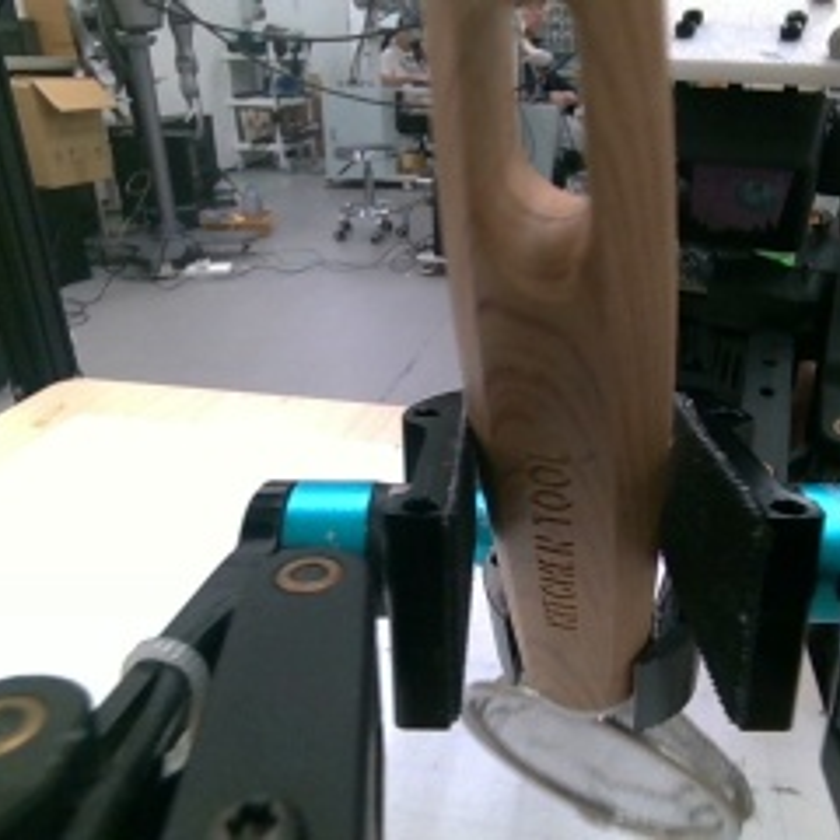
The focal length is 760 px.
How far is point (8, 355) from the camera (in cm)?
126.5
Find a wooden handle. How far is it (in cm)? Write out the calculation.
Position in the image: (561, 257)
Edge pixels: (463, 359), (672, 345)
Span in pixels = √((672 - 463)² + (359 - 345)²) = 209 px
Physical span ≈ 2.3 cm
Depth = focal length × physical span / span in pixels = 760 × 2.3 / 209 = 8.4 cm
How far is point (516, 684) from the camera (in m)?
0.143
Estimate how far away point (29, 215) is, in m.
1.205
